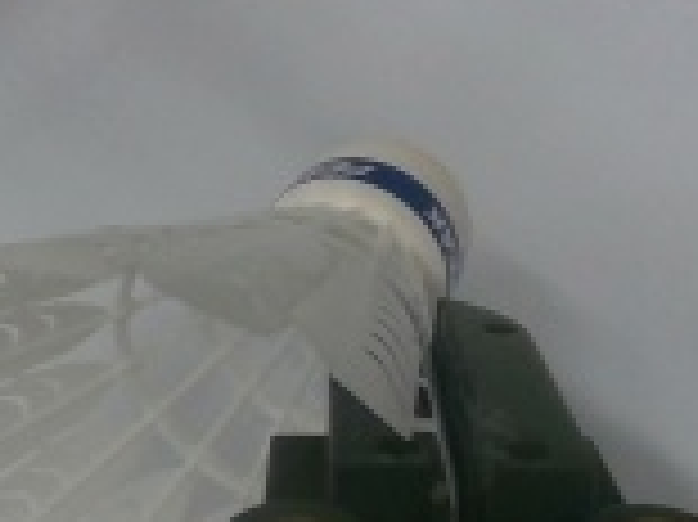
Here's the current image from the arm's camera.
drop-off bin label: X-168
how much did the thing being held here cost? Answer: i can't tell its price from a photo.
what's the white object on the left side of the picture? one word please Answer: shuttlecock
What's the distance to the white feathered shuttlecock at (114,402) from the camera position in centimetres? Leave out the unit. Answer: 15.5
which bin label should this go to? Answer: X-168
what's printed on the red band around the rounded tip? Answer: the band is blue, not red
